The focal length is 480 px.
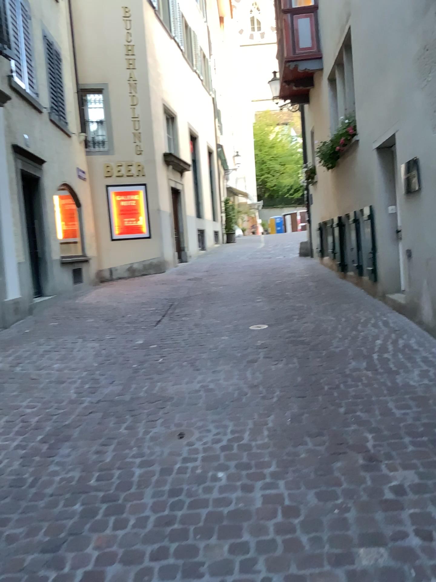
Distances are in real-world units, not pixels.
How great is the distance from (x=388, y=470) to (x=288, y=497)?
20.9 inches

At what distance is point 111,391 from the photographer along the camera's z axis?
381cm

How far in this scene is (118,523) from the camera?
213cm

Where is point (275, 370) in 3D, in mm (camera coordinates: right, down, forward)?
(476, 707, 3967)

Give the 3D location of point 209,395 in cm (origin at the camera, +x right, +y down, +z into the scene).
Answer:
(-6, 82, 356)

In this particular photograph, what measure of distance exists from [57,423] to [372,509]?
84.4 inches

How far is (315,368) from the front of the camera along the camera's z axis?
3.91m

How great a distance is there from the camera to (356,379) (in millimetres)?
3559

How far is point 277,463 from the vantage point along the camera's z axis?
248 centimetres

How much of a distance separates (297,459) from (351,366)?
60.3 inches

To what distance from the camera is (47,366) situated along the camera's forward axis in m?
4.48

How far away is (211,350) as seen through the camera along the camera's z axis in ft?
15.6

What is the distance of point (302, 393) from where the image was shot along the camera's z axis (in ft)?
11.2

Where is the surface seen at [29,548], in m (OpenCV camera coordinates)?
(-0.79, 1.11, 2.04)

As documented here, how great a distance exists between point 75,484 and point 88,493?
14 cm

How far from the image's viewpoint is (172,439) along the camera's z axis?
2896 millimetres

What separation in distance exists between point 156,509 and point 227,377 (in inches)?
70.5
